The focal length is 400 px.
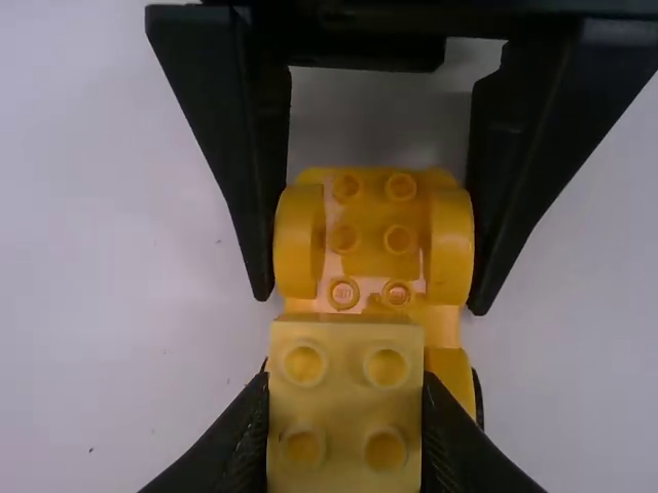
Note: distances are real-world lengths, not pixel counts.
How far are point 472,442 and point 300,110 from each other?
131 mm

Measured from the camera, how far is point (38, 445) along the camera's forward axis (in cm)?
14.1

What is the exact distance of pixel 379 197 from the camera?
0.399 feet

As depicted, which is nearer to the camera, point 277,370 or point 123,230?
point 277,370

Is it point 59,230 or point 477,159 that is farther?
point 59,230

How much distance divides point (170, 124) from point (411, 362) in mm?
135

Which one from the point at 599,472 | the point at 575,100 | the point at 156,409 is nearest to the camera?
the point at 575,100

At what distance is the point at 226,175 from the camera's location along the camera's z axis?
0.329ft

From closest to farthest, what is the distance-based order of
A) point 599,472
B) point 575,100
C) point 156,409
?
point 575,100 < point 599,472 < point 156,409

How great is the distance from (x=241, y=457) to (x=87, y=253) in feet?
0.409

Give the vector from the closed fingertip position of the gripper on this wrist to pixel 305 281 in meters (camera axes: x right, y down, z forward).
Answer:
(-0.010, -0.025, 0.022)

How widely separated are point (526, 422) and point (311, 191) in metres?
0.097

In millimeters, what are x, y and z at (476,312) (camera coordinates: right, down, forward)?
(43, 19, 124)

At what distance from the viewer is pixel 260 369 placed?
0.446 ft

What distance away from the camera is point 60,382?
0.145 meters

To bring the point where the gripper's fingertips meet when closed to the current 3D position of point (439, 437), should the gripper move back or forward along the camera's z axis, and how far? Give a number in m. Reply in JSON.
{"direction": "back", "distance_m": 0.027}

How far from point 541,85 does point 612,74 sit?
14 mm

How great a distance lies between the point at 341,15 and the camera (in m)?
0.089

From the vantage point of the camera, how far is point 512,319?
13.0 cm

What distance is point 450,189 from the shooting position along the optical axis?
11.6cm

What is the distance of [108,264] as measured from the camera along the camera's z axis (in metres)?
0.152

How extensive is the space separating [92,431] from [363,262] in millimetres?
113

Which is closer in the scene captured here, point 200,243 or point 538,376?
point 538,376

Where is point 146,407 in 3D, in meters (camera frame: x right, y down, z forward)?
(-0.067, 0.055, 0.139)

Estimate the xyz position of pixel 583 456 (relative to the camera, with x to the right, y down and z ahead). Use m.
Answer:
(0.074, 0.062, 0.119)

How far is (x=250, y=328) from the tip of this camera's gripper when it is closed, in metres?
0.055

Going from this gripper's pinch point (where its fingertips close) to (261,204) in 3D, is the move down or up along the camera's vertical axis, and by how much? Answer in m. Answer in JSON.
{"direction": "up", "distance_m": 0.046}
